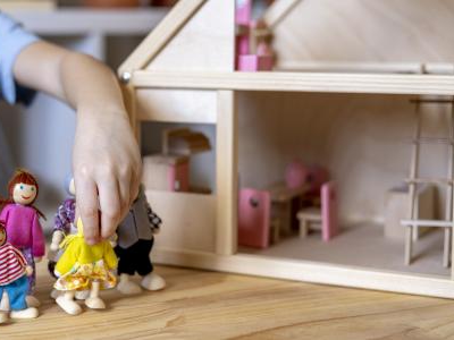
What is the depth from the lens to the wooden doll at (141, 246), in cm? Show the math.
Edge pixels: (141, 185), (148, 290)
Actual size parallel to the image plane ~ 10.9 cm
Size in pixels = sqrt((148 - 141)**2 + (290 - 185)**2) = 105 px
Focal length ~ 860 px
Depth = focal length * actual size / size in pixels = 860 * 10.9 / 105 = 89.3 cm
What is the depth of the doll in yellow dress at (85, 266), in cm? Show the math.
Edge pixels: (79, 218), (74, 314)
Actual size parallel to the image plane ~ 9.0 cm
Size in pixels = sqrt((79 - 74)**2 + (314 - 218)**2) = 96 px
Depth = focal length * actual size / size in pixels = 860 * 9.0 / 96 = 80.6 cm
